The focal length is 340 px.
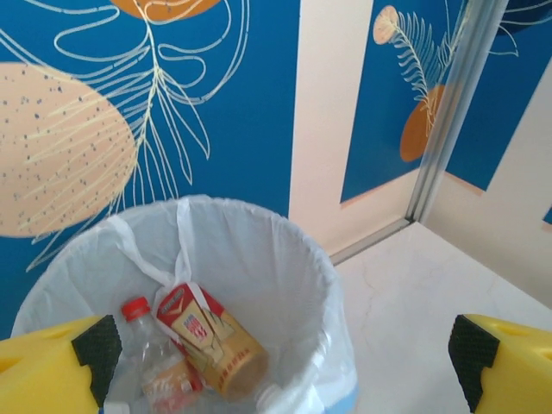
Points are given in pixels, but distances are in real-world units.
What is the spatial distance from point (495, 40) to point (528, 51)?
0.058m

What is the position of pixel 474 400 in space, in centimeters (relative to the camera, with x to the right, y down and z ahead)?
(4.9, 4.8, 8.4)

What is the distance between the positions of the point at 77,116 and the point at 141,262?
0.545ft

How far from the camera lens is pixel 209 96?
384 millimetres

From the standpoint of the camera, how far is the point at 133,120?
34.9 centimetres

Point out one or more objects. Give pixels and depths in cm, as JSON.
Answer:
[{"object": "gold-red bottle", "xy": [208, 341], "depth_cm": 36.4}, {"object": "red-capped bottle", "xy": [155, 366], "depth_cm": 38.4}, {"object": "bin", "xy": [285, 284], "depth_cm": 38.2}]

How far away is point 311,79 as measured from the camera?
0.456 meters

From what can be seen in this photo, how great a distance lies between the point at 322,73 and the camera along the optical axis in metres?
0.461

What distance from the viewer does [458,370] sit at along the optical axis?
0.091 m

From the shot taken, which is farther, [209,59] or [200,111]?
[200,111]

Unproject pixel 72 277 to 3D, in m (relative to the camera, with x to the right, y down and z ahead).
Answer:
(-0.194, 0.067, 0.319)

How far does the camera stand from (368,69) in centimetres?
50.8

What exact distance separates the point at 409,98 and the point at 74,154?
0.536 m

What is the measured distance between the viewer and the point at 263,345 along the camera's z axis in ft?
1.384

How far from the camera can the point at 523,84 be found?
582 millimetres

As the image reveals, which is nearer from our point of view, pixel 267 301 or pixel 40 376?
pixel 40 376

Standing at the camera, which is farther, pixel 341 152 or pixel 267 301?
pixel 341 152

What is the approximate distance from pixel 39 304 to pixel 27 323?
2.0 centimetres
